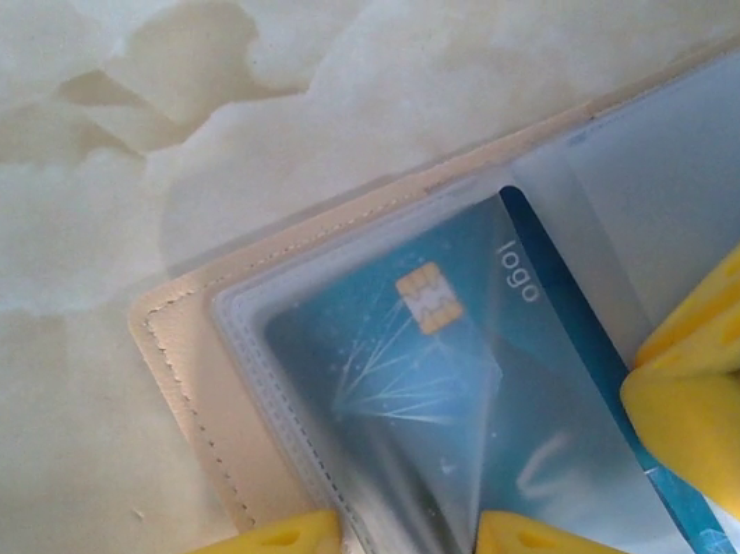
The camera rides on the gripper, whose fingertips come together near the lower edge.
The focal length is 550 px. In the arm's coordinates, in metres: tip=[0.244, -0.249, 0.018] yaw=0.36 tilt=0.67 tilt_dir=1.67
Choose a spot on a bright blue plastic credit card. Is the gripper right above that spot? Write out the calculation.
Bright blue plastic credit card: at (426, 377)
Going straight down, the gripper lands at: (401, 535)
Error right in the image ≈ 0.004 m
Error up in the image ≈ 0.028 m
Image right, in the arm's axes = (cos(yaw), sin(yaw)) = (cos(0.36), sin(0.36)) = (0.936, 0.352)
Image up, in the arm's axes = (-sin(yaw), cos(yaw)) = (-0.352, 0.936)
Move = error right * image right + error up * image up = 0.004 * (0.936, 0.352) + 0.028 * (-0.352, 0.936) = (-0.006, 0.028) m
Target = tip + move = (0.244, -0.249) + (-0.006, 0.028) = (0.238, -0.221) m
Length of the move = sqrt((-0.006)^2 + 0.028^2) = 0.029 m
Lined up (within 0.02 m)? 0.029 >= 0.02, so no
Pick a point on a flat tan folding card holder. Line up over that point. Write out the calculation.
Flat tan folding card holder: at (175, 349)
Going straight down, the gripper lands at: (401, 535)
Error right in the image ≈ -0.041 m
Error up in the image ≈ 0.033 m
Image right, in the arm's axes = (cos(yaw), sin(yaw)) = (cos(0.36), sin(0.36)) = (0.936, 0.352)
Image up, in the arm's axes = (-sin(yaw), cos(yaw)) = (-0.352, 0.936)
Move = error right * image right + error up * image up = -0.041 * (0.936, 0.352) + 0.033 * (-0.352, 0.936) = (-0.050, 0.016) m
Target = tip + move = (0.244, -0.249) + (-0.050, 0.016) = (0.194, -0.233) m
Length of the move = sqrt((-0.050)^2 + 0.016^2) = 0.052 m
Lined up before moving (within 0.02 m)? 0.052 >= 0.02, so no
